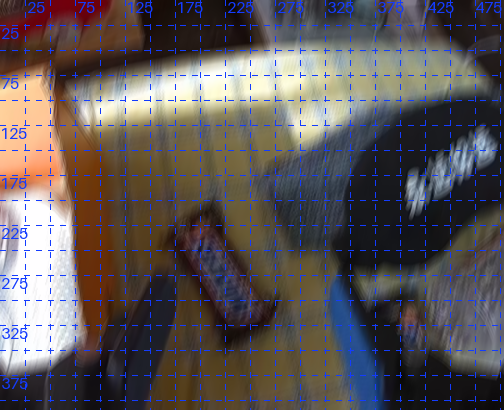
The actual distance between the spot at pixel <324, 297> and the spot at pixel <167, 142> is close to 14.5 cm.
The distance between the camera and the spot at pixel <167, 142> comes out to 24.4 cm.
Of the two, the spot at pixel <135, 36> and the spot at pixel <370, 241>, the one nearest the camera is the spot at pixel <370, 241>.
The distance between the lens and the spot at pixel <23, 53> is 42.5 cm.
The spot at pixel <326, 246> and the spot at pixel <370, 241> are 2.9 cm apart.
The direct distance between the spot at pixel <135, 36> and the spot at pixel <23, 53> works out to 17.6 cm.
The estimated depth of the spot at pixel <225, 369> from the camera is 19.5 cm.
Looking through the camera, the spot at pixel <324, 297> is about 21.3 cm away.
